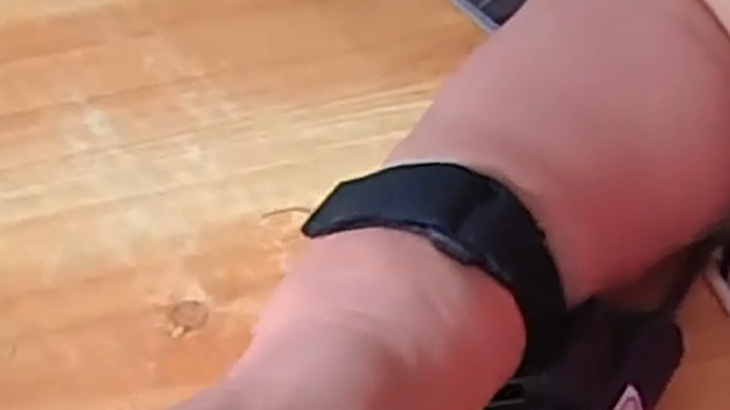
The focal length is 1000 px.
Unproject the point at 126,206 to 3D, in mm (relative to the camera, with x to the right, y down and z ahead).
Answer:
(-89, 1, 374)

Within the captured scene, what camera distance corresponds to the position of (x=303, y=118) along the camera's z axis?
39.9 centimetres

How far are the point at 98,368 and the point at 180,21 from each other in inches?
7.00

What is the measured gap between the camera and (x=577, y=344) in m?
0.27

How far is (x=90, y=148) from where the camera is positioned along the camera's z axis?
39.6cm

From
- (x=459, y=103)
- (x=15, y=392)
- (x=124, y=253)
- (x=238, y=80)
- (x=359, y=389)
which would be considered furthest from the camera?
(x=238, y=80)

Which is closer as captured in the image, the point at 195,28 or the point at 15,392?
the point at 15,392

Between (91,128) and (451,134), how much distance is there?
0.18 metres

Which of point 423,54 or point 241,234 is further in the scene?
point 423,54

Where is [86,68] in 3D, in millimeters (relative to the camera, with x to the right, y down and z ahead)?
(-119, -58, 428)

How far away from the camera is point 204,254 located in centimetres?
35.8

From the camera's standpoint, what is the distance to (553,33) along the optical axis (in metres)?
0.31

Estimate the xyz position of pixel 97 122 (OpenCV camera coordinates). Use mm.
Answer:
(-109, -33, 406)

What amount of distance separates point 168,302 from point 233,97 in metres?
0.10

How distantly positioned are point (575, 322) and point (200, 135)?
0.604ft

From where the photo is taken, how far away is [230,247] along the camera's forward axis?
14.07 inches

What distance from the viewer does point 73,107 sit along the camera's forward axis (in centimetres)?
41.4

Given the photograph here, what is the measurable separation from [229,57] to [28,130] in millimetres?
87

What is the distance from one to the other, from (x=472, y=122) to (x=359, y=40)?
0.506 ft

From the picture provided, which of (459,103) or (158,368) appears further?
(158,368)

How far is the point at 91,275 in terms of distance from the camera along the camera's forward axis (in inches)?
13.93

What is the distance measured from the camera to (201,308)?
1.119ft

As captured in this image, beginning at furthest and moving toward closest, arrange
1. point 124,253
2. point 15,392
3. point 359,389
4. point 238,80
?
point 238,80 → point 124,253 → point 15,392 → point 359,389
